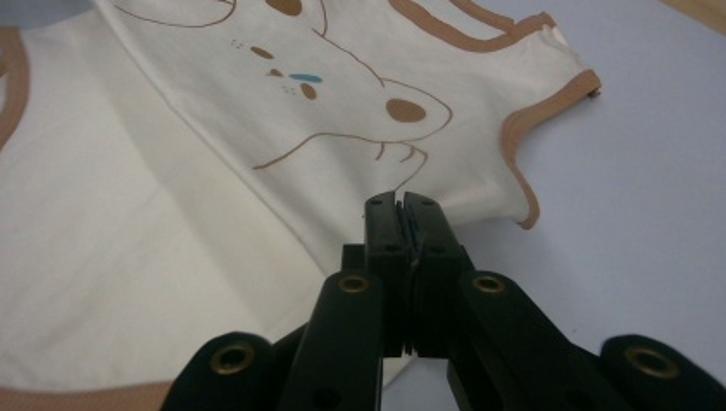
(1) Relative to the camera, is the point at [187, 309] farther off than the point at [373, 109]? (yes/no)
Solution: no
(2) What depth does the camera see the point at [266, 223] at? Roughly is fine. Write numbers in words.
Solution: one hundred seventy-six millimetres
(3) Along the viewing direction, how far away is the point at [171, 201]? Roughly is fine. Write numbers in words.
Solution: one hundred eighty millimetres
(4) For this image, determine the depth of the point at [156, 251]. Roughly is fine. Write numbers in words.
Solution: one hundred sixty-eight millimetres
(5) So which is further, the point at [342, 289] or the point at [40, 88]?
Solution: the point at [40, 88]
